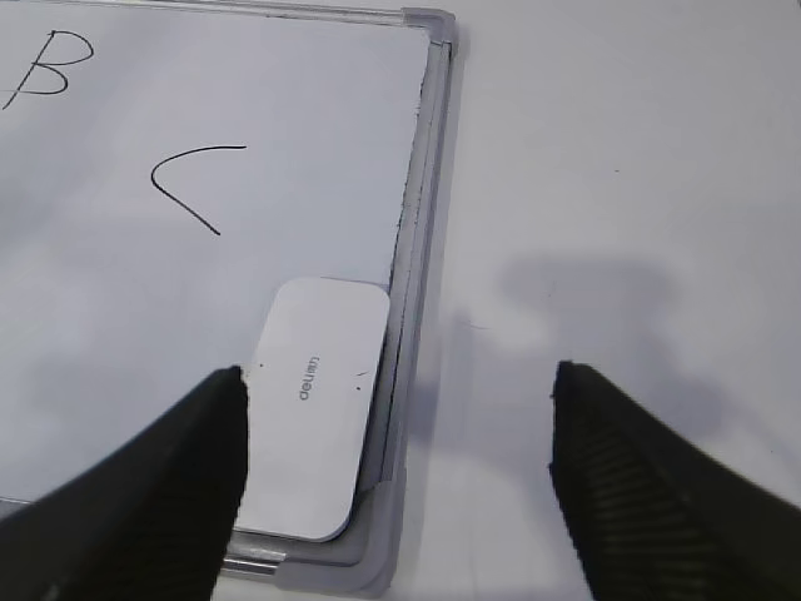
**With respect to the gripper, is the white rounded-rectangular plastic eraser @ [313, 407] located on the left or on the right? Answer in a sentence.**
Relative to my fingers, the white rounded-rectangular plastic eraser @ [313, 407] is on my left.

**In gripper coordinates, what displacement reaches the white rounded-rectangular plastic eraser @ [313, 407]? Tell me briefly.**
It's 3.8 cm left, 10.5 cm down and 14.3 cm forward.

